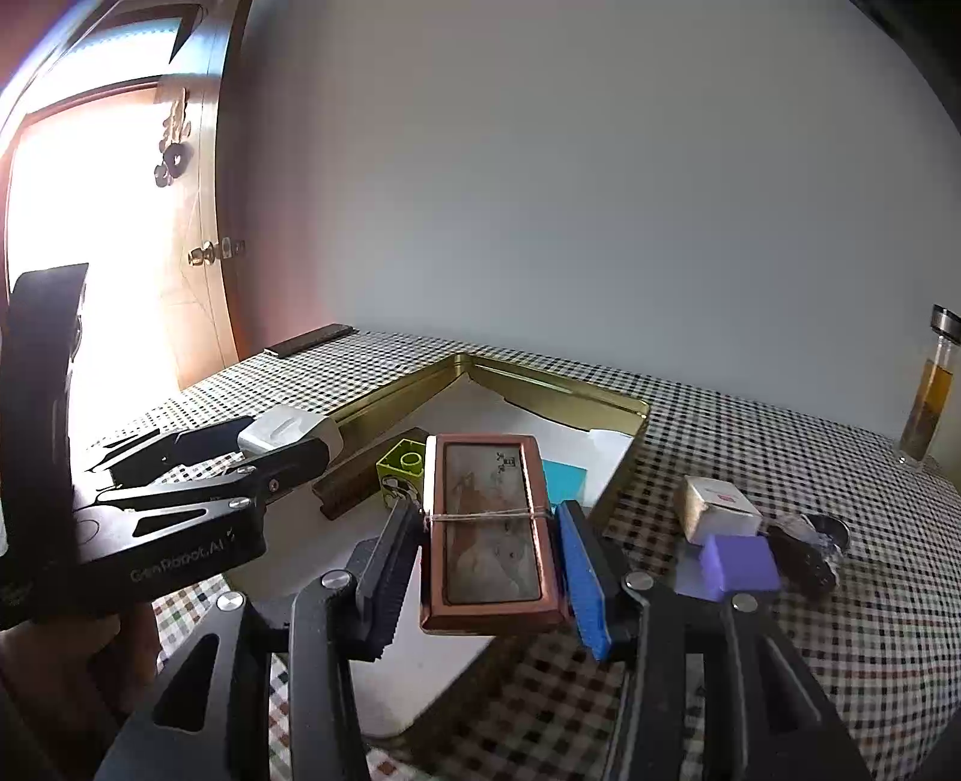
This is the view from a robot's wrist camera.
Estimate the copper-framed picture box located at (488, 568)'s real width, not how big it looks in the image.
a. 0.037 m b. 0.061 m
a
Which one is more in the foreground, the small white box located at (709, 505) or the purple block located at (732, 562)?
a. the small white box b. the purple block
b
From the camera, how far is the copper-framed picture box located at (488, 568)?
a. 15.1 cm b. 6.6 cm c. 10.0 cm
c
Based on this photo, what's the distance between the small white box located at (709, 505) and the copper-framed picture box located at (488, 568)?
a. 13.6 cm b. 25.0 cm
a
